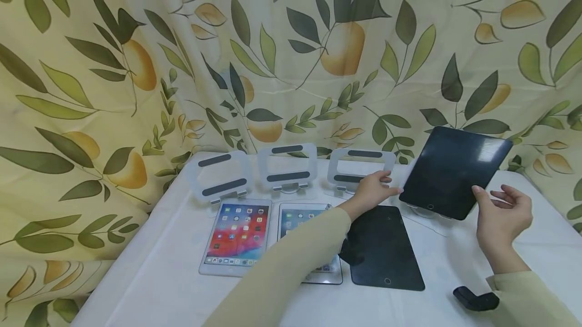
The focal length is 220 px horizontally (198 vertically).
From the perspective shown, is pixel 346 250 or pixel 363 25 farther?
pixel 363 25

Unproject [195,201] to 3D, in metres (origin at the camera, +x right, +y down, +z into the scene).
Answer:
(-0.232, 0.111, 0.586)

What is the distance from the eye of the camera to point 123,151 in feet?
1.719

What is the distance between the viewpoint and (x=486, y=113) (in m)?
0.515

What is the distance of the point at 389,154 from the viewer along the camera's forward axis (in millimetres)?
507

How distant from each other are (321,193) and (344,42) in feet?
1.309

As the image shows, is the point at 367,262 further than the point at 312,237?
Yes

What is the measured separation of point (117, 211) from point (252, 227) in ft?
1.015

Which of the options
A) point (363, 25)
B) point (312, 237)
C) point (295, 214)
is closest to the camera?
point (312, 237)

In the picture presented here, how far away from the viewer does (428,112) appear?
0.531 metres

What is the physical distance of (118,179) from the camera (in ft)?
1.728

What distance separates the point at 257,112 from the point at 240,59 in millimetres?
151

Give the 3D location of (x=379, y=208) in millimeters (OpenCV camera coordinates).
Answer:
(245, 125, 546)

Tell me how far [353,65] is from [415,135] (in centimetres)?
27.7

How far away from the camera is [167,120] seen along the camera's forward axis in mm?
583

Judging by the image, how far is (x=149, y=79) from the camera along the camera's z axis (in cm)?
51.3

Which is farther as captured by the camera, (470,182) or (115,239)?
(115,239)

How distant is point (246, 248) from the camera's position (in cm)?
48.3

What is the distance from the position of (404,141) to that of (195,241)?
0.612 meters

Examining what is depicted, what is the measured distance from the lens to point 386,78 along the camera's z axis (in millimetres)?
493

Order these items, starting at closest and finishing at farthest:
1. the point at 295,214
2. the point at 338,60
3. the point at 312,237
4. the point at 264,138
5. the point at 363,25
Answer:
the point at 312,237
the point at 363,25
the point at 338,60
the point at 295,214
the point at 264,138

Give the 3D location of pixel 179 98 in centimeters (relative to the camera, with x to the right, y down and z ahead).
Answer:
(-29.5, -21.0, 63.0)

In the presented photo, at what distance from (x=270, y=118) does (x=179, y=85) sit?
268 mm
